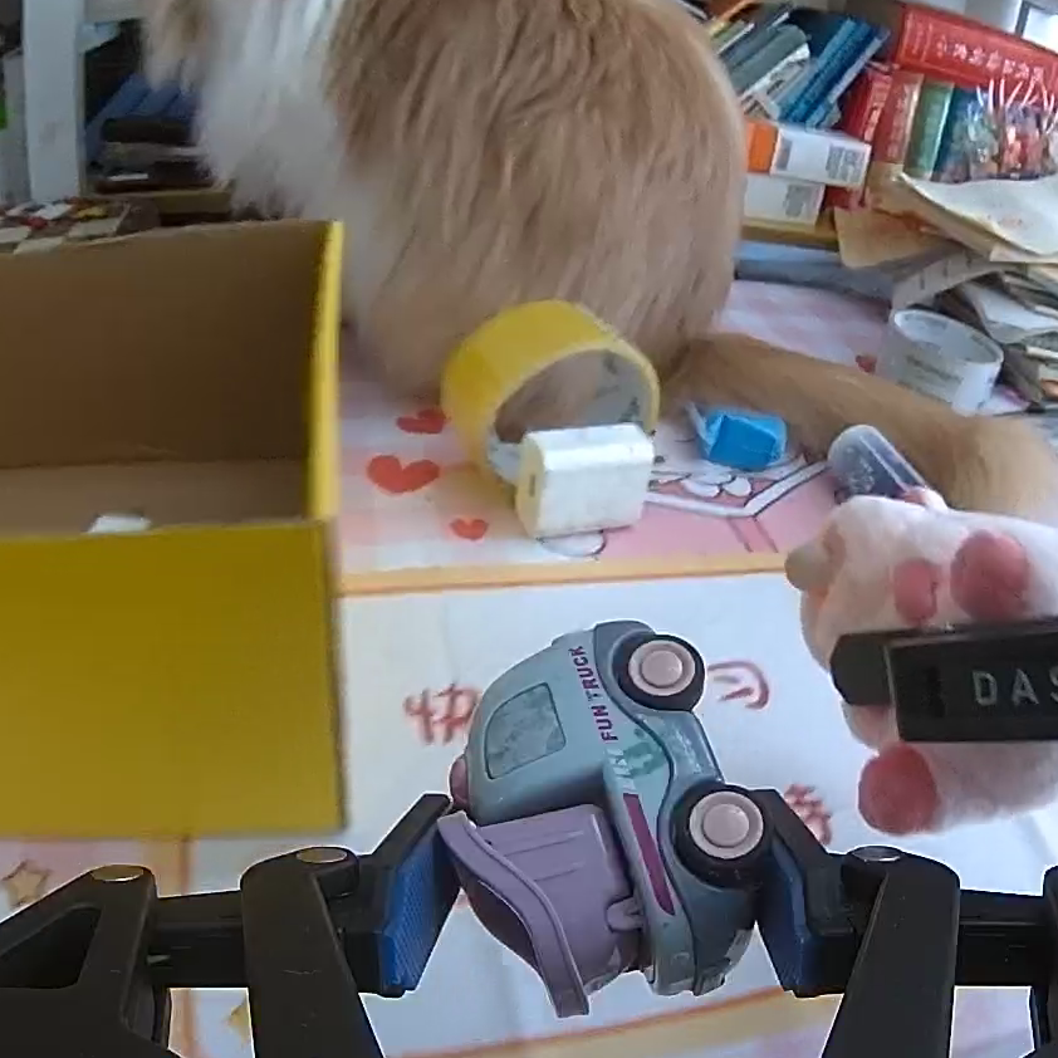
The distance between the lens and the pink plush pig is 20.1 cm.
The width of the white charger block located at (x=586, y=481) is 5.7 cm.
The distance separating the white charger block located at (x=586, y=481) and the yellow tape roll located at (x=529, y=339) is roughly 6.5 cm.
